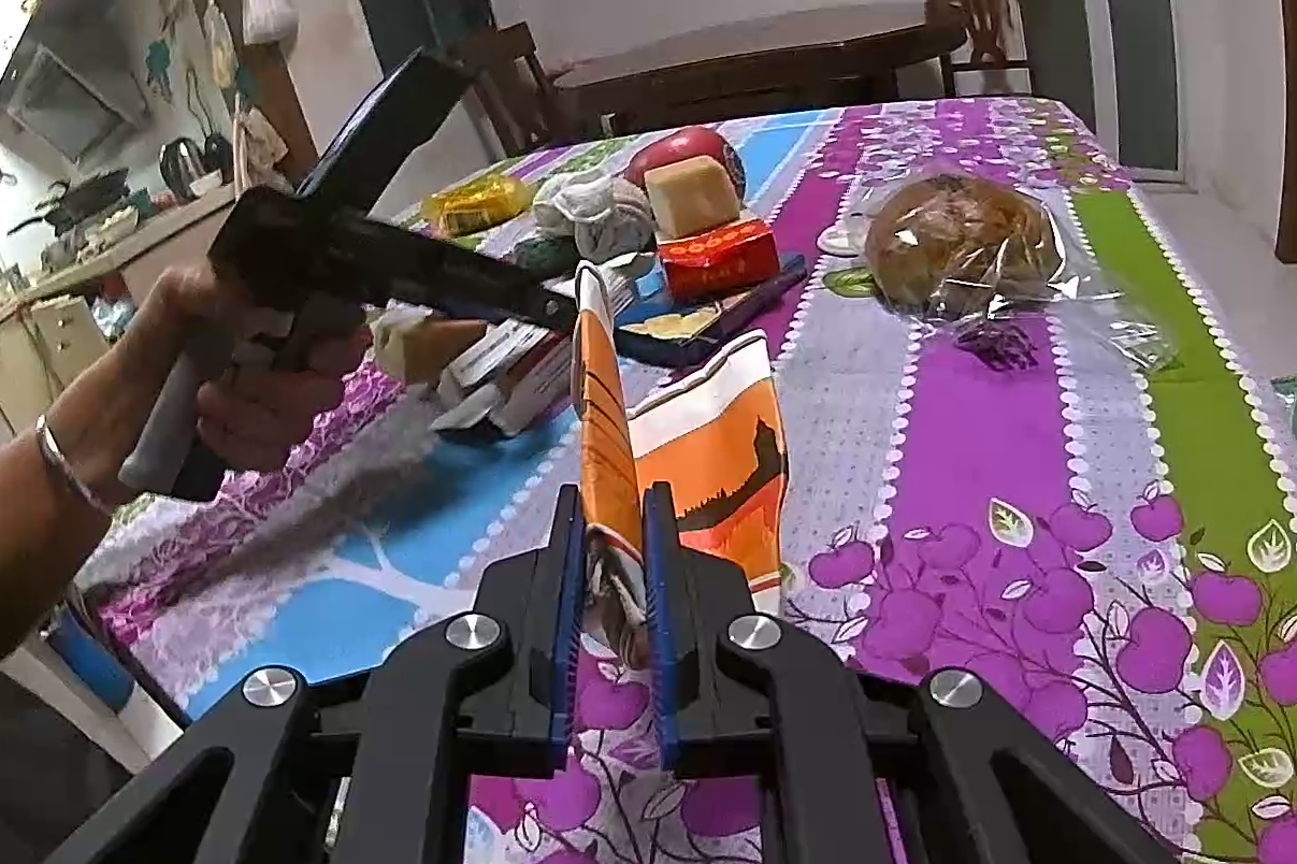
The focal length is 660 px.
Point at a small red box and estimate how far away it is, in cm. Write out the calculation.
Position in the image: (736, 255)
Endpoints: (664, 276), (775, 244)
Span in pixels = √((775 - 664)² + (276 - 244)²) = 116 px
Actual span ≈ 5.6 cm
Distance from the camera = focal length · actual span / span in pixels = 660 · 5.6 / 116 = 31.9 cm
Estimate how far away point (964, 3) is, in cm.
223.3
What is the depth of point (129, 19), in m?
2.103
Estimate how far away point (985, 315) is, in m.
0.235
